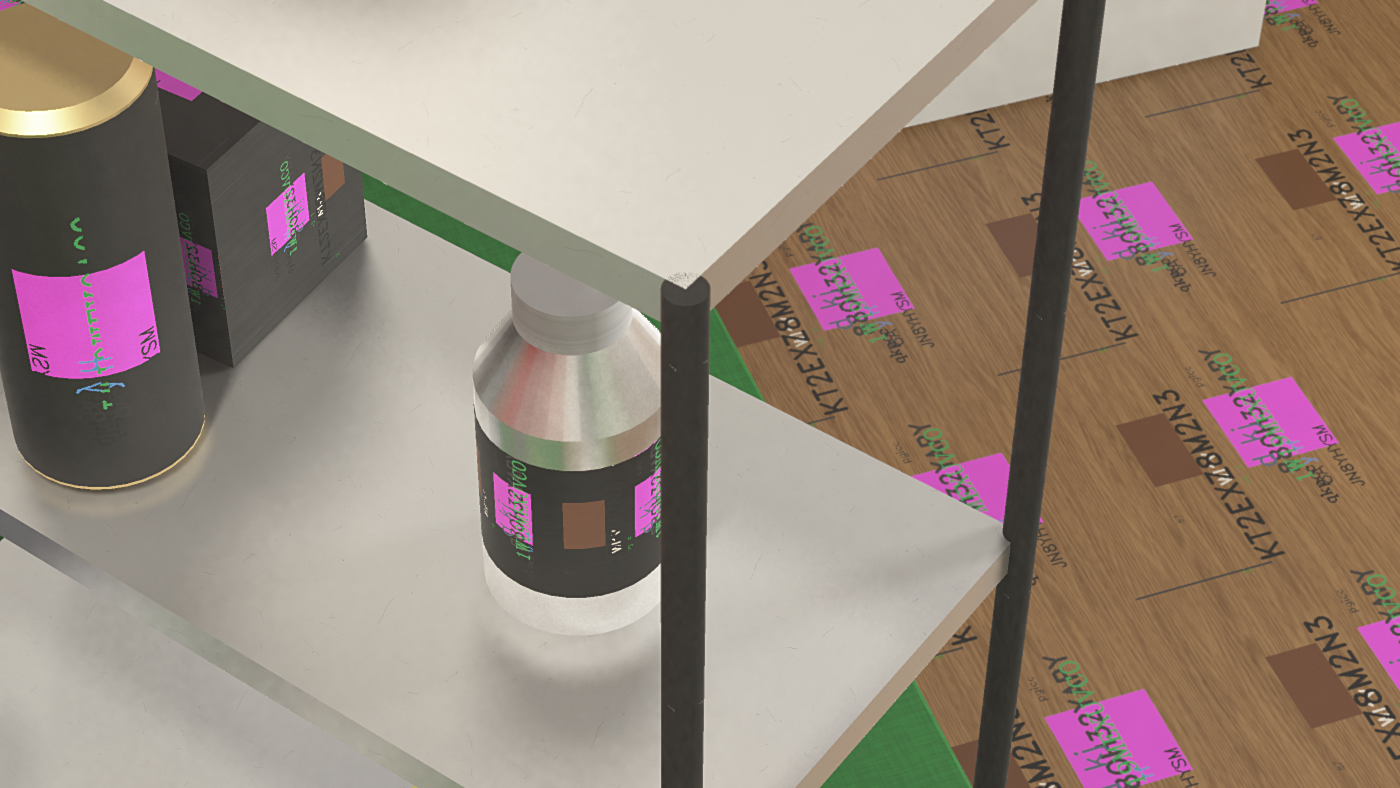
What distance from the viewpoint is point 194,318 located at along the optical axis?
875mm

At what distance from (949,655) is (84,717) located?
984 mm

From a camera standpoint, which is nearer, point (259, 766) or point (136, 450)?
point (136, 450)

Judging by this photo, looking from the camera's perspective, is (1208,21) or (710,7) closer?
(710,7)

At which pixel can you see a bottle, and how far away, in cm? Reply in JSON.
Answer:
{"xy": [569, 455], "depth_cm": 76.2}

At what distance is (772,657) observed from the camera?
0.805 metres

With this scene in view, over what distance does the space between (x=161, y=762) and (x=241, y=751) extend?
27 mm

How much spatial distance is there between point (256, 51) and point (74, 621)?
47.8 cm

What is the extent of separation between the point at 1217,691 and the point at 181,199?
4.017 ft

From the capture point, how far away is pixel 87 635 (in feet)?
3.549

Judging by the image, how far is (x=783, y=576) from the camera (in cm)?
82.6

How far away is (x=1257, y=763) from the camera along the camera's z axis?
190.5cm

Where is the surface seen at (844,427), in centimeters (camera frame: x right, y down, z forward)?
(9.9, 2.3, 211.1)

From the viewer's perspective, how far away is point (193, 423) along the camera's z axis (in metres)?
0.849

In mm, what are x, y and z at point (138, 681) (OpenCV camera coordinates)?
(-195, 100, 1067)

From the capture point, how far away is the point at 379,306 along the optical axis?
2.953ft

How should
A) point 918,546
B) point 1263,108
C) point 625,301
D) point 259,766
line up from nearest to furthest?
point 625,301
point 918,546
point 259,766
point 1263,108

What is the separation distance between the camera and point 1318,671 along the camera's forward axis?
1.959 meters
